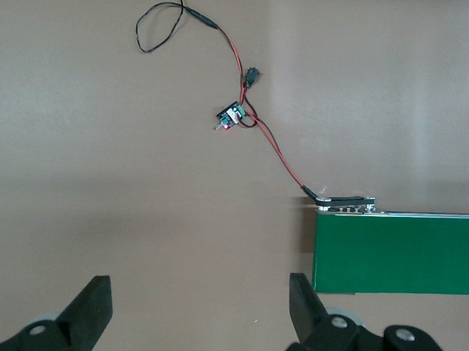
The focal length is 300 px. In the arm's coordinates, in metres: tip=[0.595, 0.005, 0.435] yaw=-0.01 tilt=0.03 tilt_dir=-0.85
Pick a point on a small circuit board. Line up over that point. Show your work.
Small circuit board: pixel (230, 117)
Spot straight below the gripper: (212, 174)
Error right in the picture: about 0.036 m
Error up in the picture: about 0.112 m
Picture right, in the arm's axes = (cos(yaw), sin(yaw)) = (cos(-0.01), sin(-0.01)) = (1.000, -0.010)
Picture up, in the arm's axes = (-sin(yaw), cos(yaw)) = (0.010, 1.000)
Move = error right * picture right + error up * picture up = 0.036 * (1.000, -0.010) + 0.112 * (0.010, 1.000) = (0.037, 0.112) m
Target = tip + move = (0.595, 0.005) + (0.037, 0.112) = (0.632, 0.117) m
Length of the move = sqrt(0.037^2 + 0.112^2) = 0.118 m
Lined up to begin with (within 0.02 m)? 0.118 >= 0.02, so no
